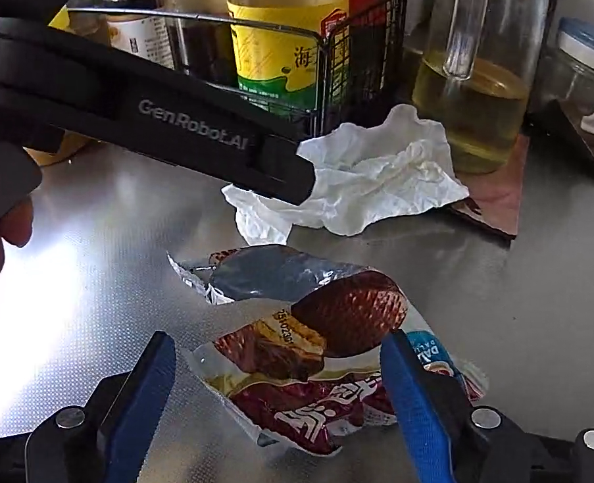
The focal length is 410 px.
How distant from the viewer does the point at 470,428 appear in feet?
0.244

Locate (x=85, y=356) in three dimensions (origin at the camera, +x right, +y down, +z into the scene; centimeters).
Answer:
(-9.6, 5.3, 16.2)

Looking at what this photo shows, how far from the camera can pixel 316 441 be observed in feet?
0.397

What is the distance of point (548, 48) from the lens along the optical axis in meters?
0.274

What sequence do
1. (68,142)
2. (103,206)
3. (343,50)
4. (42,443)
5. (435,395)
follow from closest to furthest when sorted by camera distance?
(42,443)
(435,395)
(343,50)
(103,206)
(68,142)

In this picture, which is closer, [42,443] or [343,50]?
[42,443]

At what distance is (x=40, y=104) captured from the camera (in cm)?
6.5

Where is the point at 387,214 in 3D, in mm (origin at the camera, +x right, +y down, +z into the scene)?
(49, -14, 216)

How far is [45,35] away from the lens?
61 mm

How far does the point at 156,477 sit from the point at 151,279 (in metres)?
0.097

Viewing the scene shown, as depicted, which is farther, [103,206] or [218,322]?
[103,206]

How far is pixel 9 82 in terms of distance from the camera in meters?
0.059

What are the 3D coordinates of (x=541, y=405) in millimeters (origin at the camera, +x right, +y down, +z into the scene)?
(113, 75, 151)

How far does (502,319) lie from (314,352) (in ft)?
0.352

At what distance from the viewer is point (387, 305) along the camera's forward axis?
6.11 inches

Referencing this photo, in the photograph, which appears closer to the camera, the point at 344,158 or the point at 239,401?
the point at 239,401

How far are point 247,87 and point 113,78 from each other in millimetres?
152

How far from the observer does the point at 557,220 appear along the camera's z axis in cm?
23.4

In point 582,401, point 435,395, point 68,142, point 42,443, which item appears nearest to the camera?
point 42,443

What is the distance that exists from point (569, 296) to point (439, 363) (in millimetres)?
117

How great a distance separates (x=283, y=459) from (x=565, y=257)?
20.1 centimetres

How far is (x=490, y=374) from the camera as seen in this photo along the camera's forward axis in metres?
0.163

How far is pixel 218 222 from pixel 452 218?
5.38 inches
